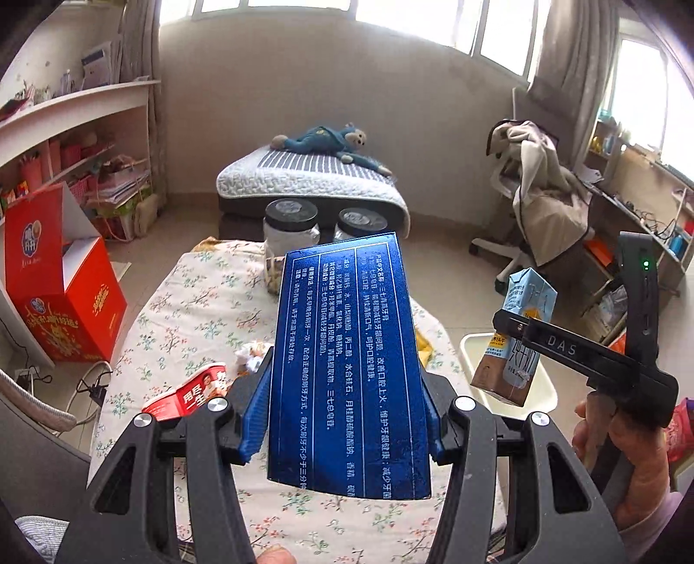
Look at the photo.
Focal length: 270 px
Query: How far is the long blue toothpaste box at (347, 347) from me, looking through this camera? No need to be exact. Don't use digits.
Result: one hundred four millimetres
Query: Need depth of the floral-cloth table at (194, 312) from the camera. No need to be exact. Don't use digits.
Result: four hundred forty-eight millimetres
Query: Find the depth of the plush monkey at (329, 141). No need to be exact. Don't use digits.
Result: nine hundred sixteen millimetres
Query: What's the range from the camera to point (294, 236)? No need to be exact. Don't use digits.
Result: four hundred forty-five millimetres
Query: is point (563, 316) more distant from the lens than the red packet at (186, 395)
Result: yes
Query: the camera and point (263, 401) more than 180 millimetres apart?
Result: no
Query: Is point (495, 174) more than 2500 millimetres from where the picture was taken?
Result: no
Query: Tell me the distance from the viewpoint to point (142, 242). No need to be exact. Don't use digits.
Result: nine hundred eighty-six millimetres
